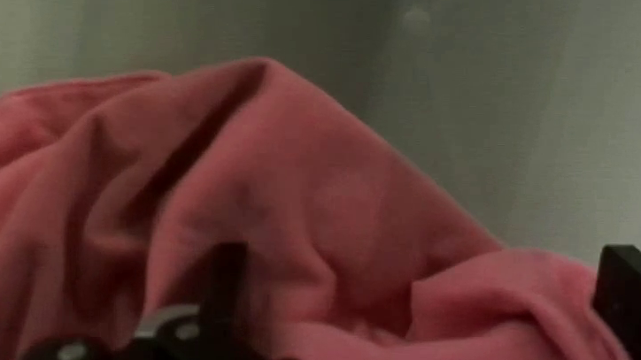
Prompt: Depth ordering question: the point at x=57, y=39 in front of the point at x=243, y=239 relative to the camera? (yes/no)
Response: No

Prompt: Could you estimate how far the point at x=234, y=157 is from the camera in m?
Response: 0.148 metres

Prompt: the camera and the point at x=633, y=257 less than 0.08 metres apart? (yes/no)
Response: No

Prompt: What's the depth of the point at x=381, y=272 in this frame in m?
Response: 0.164 metres

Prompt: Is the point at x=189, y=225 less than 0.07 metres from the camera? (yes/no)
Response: No

